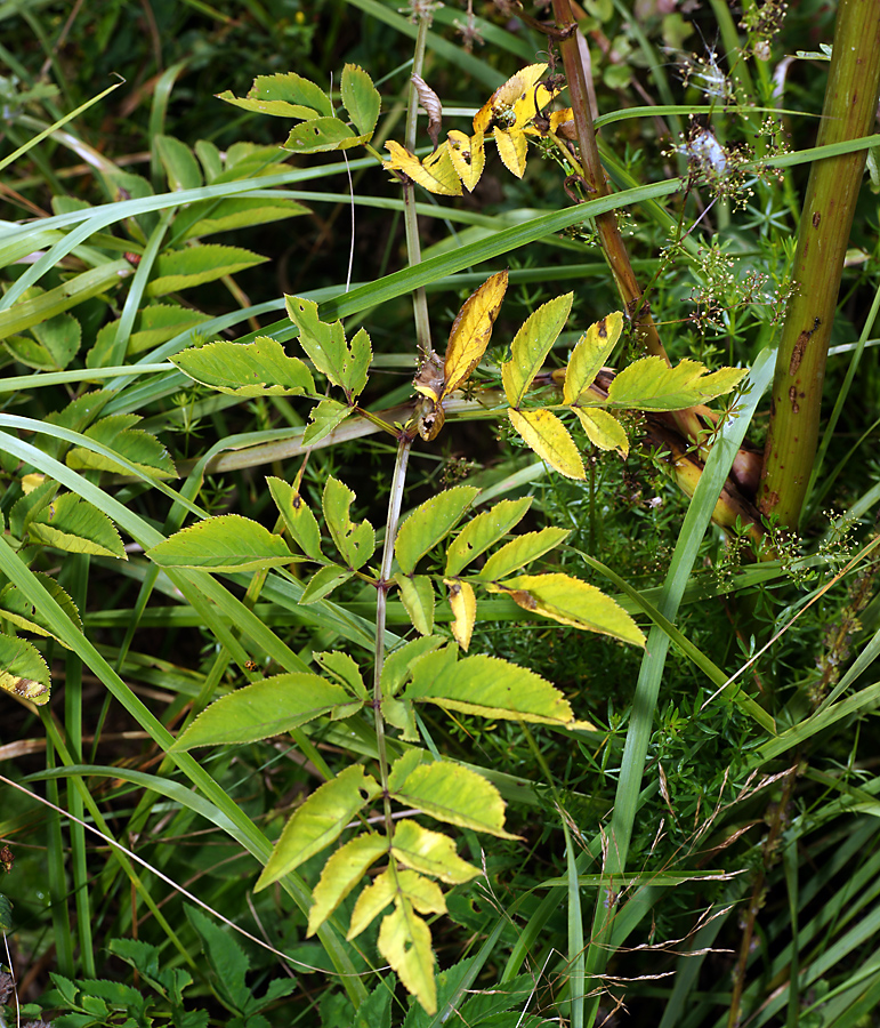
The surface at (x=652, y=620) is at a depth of 0.481 metres.
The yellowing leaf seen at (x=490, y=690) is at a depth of 0.370 metres.
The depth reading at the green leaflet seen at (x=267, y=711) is 0.374 metres.
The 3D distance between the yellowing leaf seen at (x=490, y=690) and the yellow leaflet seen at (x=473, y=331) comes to 0.159 metres.
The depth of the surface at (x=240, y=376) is 0.433 metres.
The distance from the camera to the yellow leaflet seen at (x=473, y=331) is 0.445 metres.
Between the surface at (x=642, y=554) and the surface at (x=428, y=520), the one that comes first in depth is the surface at (x=428, y=520).
